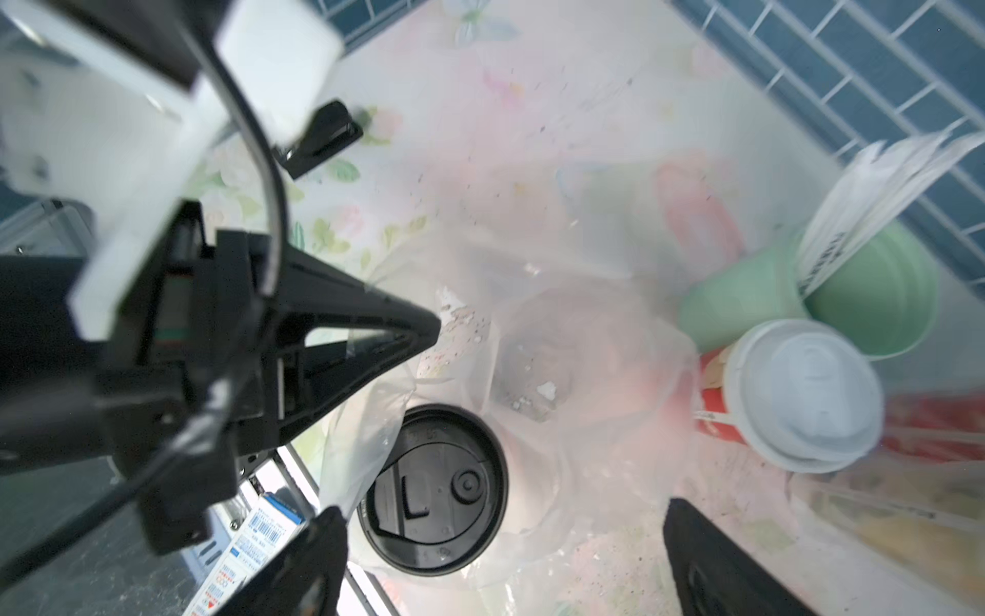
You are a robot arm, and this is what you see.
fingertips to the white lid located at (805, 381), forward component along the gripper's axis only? Approximately 113 millimeters.
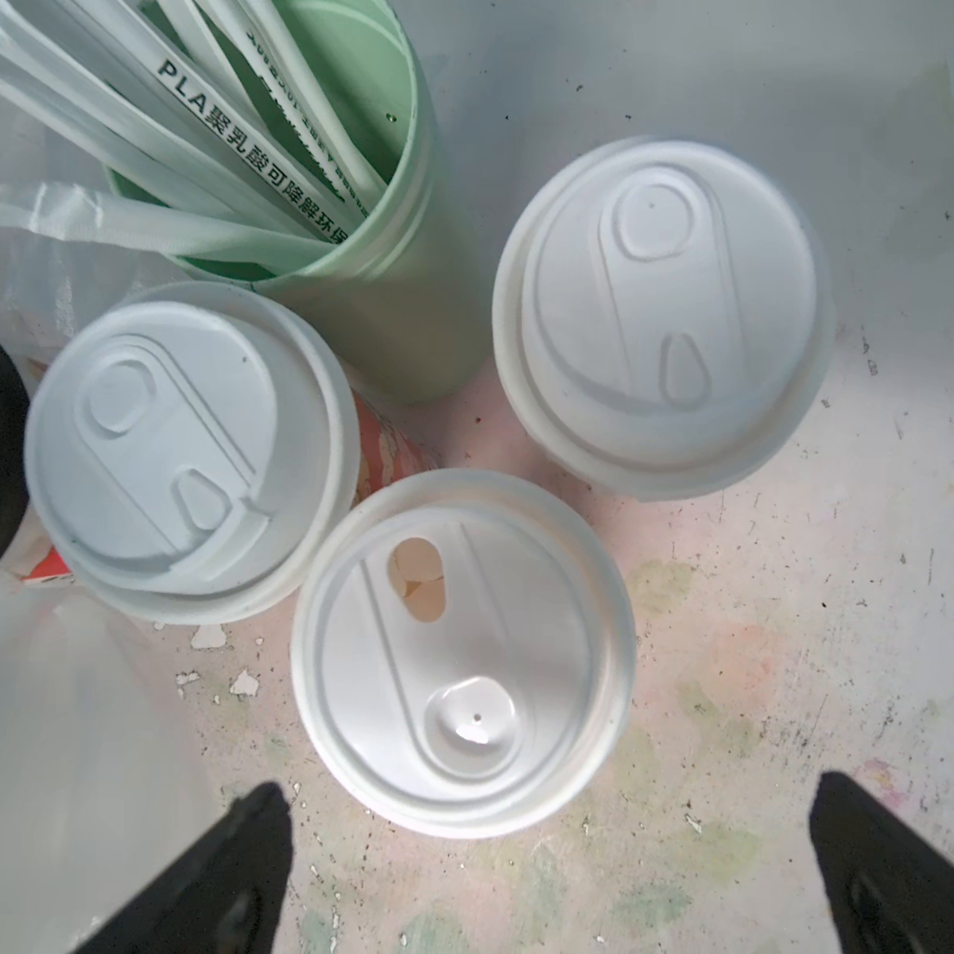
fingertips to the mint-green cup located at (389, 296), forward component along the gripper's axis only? Approximately 145 millimeters.
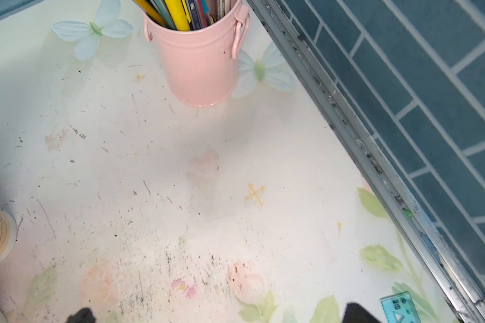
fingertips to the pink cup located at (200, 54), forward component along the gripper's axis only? Approximately 201 millimeters.
